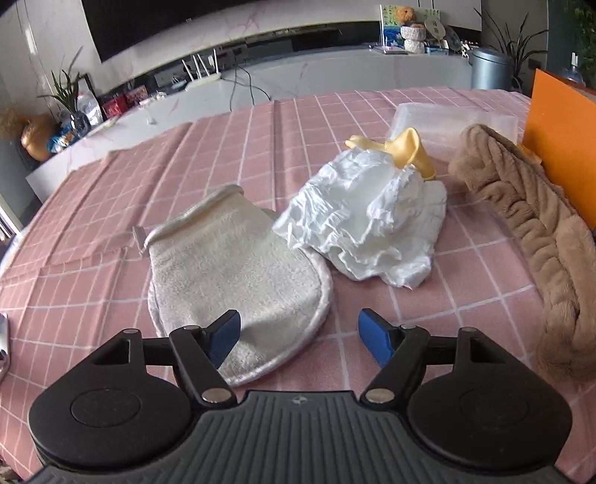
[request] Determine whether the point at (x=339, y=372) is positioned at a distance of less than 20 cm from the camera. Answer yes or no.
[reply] yes
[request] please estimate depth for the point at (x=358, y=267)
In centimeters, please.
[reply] 17.2 cm
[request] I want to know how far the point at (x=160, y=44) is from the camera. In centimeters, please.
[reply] 110.7 cm
